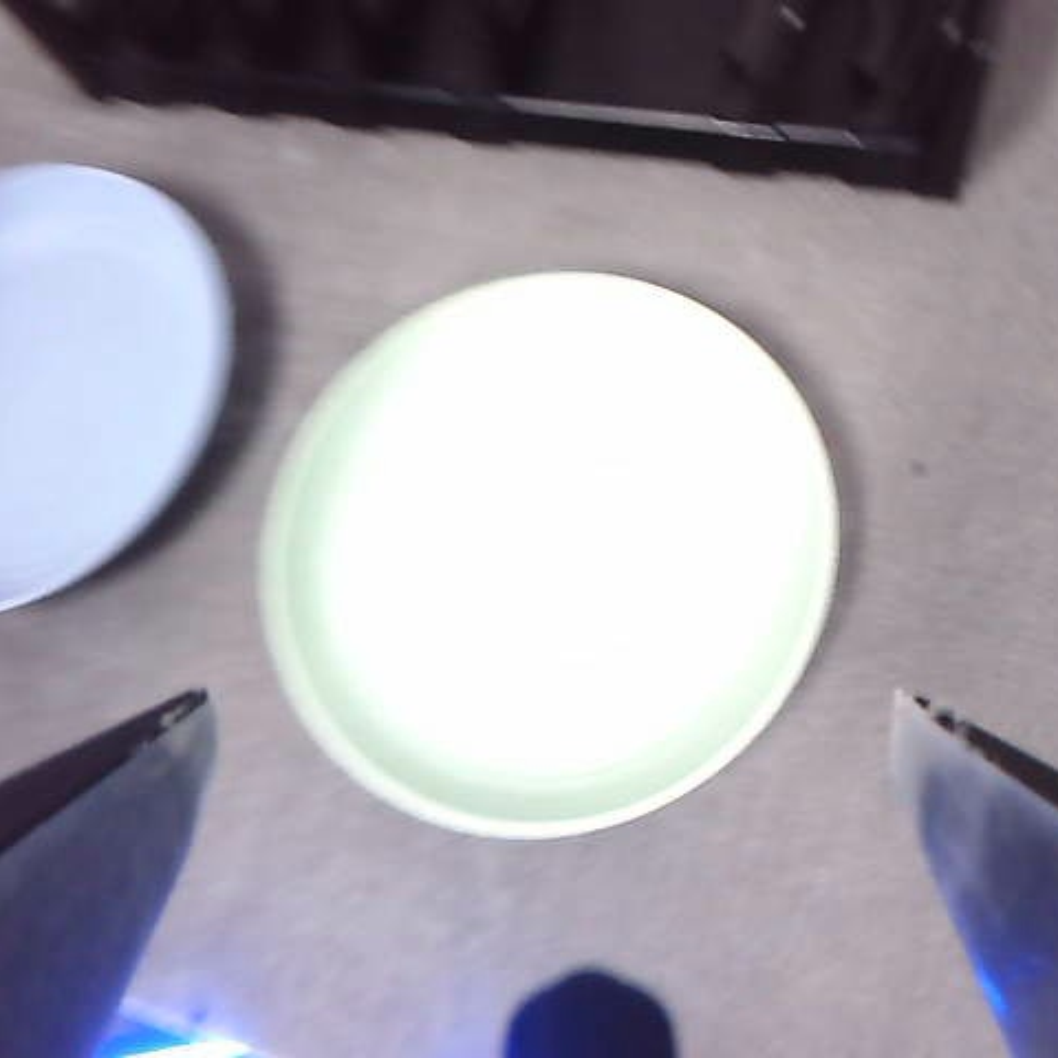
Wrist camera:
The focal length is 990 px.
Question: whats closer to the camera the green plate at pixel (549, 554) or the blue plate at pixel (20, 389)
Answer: green plate

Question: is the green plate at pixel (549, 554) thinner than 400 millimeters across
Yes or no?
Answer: yes

